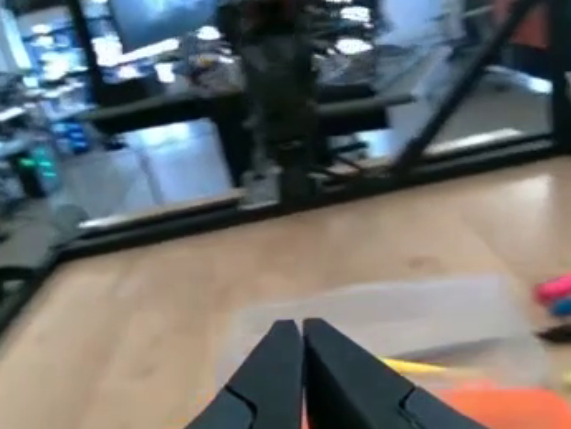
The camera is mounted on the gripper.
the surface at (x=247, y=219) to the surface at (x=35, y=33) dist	175.8 in
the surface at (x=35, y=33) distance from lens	173.9 in
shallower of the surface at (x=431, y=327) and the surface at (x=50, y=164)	the surface at (x=431, y=327)
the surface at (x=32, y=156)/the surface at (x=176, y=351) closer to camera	the surface at (x=176, y=351)
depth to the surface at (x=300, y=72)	21.0 in
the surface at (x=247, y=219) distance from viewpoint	29.7 in
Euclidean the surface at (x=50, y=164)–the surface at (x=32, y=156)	6.1 in
